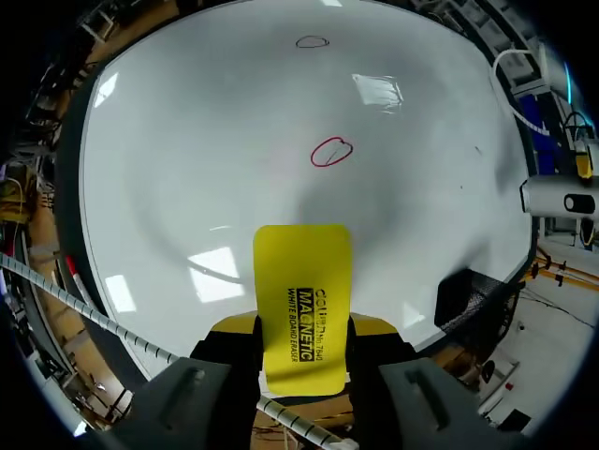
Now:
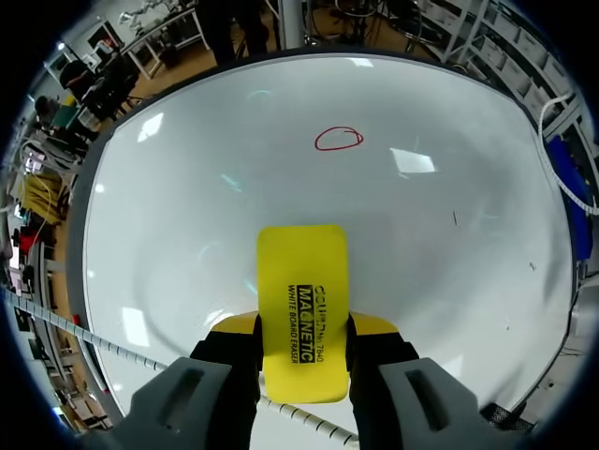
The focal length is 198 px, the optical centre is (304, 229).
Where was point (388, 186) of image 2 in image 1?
[346, 68]
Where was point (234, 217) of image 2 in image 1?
[240, 85]
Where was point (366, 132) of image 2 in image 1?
[330, 41]
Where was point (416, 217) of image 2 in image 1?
[366, 86]
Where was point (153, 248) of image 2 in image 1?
[167, 122]
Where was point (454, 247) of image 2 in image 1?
[398, 107]
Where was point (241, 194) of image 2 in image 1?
[244, 73]
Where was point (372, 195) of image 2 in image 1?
[335, 72]
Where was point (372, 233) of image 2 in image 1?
[337, 91]
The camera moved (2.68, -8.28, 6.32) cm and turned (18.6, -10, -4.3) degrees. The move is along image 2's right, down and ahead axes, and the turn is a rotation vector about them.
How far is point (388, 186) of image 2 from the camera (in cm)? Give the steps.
Match in image 1: (346, 68)
Lens distortion: too large to triangulate
Depth ≈ 13.7 cm
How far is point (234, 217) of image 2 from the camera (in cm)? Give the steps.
Match in image 1: (240, 85)
Lens distortion: too large to triangulate
Depth ≈ 14.0 cm
